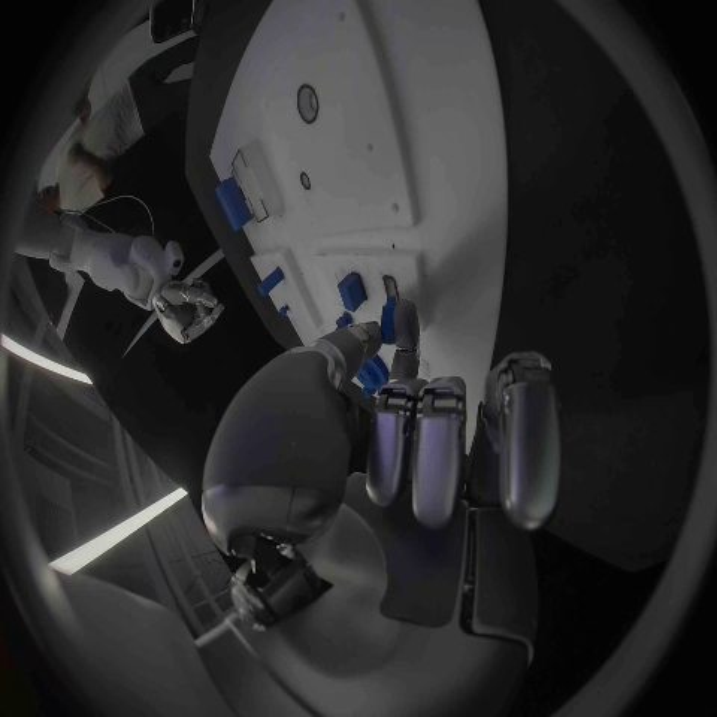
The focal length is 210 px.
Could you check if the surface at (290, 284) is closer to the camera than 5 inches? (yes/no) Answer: no
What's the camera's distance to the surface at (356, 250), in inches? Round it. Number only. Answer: 6
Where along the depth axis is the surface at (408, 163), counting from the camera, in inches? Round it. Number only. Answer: 3
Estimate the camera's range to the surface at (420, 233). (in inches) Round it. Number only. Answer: 4
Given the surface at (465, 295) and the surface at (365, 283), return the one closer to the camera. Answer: surface at (465, 295)
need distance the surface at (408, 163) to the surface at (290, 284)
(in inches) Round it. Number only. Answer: 9
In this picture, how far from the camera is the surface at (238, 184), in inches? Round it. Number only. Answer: 8
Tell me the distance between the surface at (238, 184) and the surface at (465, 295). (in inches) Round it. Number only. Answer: 11
